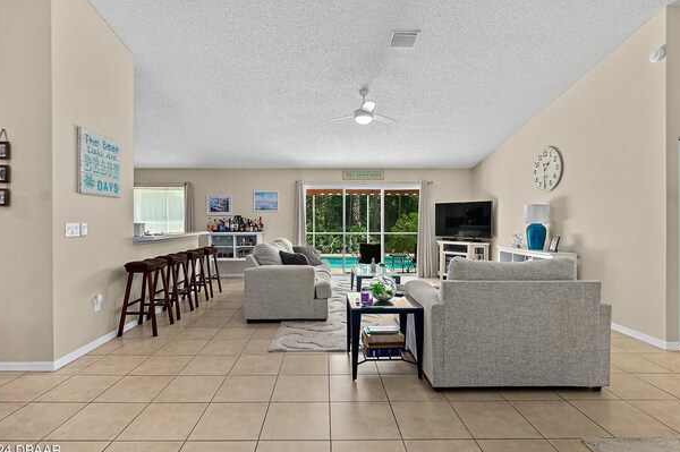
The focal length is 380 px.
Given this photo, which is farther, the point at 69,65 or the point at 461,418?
the point at 69,65

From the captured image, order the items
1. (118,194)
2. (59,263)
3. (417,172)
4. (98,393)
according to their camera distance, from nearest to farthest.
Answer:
(98,393)
(59,263)
(118,194)
(417,172)

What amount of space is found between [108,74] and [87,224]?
159cm

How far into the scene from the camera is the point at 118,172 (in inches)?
160

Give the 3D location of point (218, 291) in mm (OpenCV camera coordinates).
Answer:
(-2179, 1176, 6783)

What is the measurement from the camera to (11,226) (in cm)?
300

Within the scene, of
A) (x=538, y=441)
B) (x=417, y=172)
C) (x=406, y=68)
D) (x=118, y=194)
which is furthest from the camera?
(x=417, y=172)

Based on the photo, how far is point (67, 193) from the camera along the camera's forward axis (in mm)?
3202

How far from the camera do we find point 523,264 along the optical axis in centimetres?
277

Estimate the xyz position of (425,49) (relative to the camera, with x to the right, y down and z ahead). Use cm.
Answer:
(96, -198, 435)

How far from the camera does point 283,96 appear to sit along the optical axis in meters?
5.51

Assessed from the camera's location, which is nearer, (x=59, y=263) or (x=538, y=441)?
(x=538, y=441)

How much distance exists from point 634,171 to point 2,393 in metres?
5.82

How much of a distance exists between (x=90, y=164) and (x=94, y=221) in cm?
53

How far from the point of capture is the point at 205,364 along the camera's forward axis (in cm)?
320

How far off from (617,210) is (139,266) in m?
5.13

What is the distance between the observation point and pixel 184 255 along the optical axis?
16.4 ft

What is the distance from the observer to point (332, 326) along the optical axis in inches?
171

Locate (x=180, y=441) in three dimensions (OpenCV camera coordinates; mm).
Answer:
(-862, 1164, 2039)

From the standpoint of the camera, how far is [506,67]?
4.74 meters

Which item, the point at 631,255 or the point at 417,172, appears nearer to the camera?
the point at 631,255

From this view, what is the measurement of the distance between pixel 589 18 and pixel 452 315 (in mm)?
3291

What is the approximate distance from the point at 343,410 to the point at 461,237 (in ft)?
21.3
